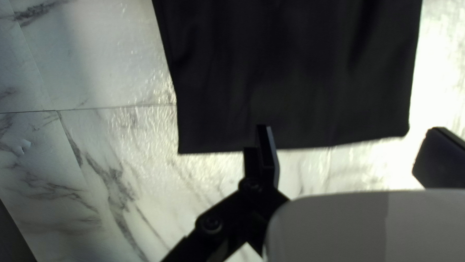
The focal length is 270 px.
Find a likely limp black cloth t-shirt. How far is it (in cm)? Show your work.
Location: (296, 65)
Endpoints: (171, 76), (412, 76)
Size in pixels = 412 − 171 = 241 px
Real size ≈ 21.9 cm
Depth = focal length × real size / size in pixels = 270 × 21.9 / 241 = 24.5 cm
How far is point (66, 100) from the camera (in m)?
0.298
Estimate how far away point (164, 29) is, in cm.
24.5
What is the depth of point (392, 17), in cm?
20.8
